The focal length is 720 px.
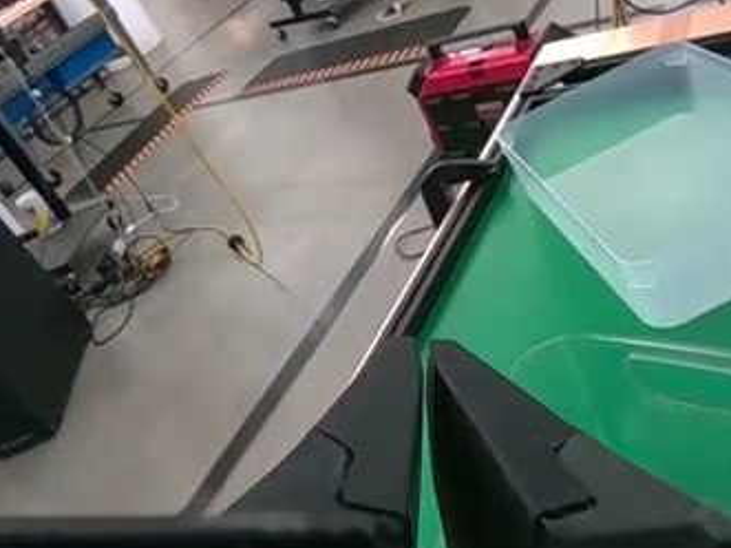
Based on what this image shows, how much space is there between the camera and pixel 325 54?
4215mm

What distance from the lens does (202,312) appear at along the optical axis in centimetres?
262.4

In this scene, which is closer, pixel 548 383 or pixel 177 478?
pixel 548 383

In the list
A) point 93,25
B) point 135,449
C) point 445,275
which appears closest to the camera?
point 445,275

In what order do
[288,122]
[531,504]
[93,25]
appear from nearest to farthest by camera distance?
[531,504] → [288,122] → [93,25]

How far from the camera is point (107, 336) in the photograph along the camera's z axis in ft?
9.208

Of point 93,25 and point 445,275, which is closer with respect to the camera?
point 445,275

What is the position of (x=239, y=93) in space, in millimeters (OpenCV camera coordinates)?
(-782, -1119, 4384)

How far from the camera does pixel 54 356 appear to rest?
102.25 inches

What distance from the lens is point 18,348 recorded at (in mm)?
2433

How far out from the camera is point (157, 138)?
14.399ft

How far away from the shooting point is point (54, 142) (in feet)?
13.187

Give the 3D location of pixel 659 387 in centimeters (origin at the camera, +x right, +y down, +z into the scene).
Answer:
(14.2, 5.5, 35.0)

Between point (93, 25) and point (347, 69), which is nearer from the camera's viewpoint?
point (347, 69)

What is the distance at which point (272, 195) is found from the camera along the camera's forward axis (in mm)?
3115

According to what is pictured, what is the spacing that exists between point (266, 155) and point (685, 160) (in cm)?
301.1

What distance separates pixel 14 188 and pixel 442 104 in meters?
2.664

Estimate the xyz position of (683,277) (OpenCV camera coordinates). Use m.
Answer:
(0.201, 0.002, 0.455)

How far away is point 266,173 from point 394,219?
1022 millimetres

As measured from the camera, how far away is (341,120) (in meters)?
3.411

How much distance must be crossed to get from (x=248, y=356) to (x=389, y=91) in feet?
5.481

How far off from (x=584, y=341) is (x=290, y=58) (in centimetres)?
435.6

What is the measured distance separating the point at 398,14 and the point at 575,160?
3797 mm
